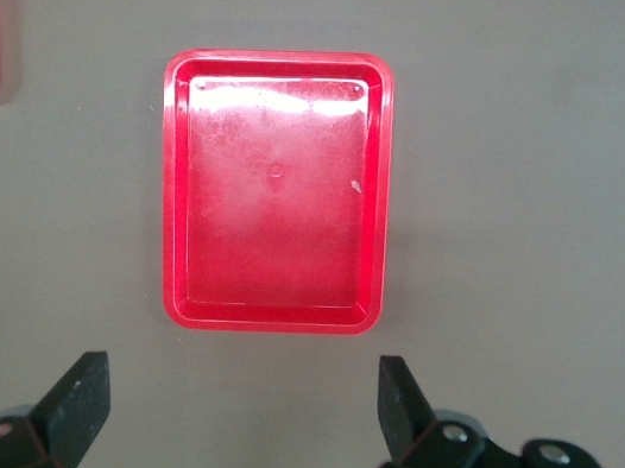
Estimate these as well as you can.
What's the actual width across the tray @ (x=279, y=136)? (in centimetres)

Around 26.2 centimetres, I'd say.

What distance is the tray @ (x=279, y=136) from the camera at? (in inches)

I'd estimate 22.1 inches.

